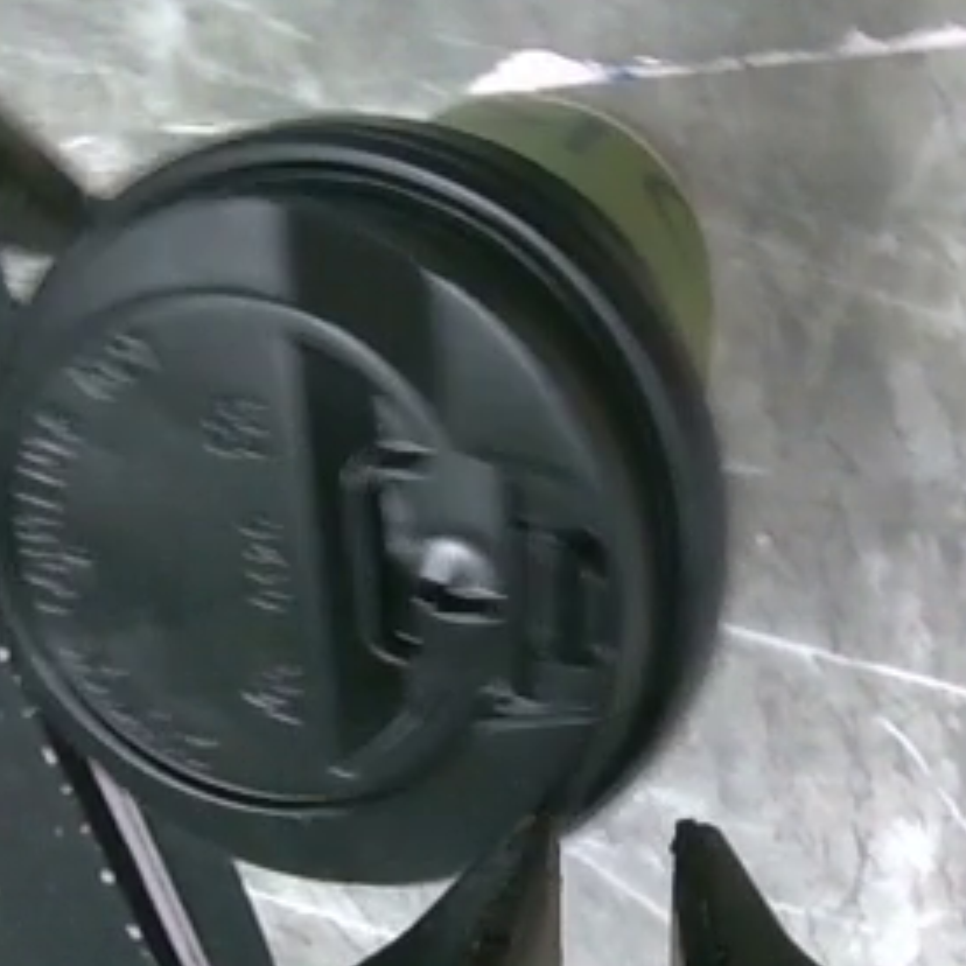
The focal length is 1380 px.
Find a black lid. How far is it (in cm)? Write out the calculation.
Pixel: (334, 544)
Endpoints: (29, 321), (657, 727)
Apparent size = sqrt((657 - 29)^2 + (727 - 321)^2) = 748 px
Real size: about 8.0 cm
Distance = focal length * real size / apparent size = 1380 * 8.0 / 748 = 14.8 cm
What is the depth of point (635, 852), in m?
0.34
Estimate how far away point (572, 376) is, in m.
0.14
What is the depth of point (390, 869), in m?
0.16
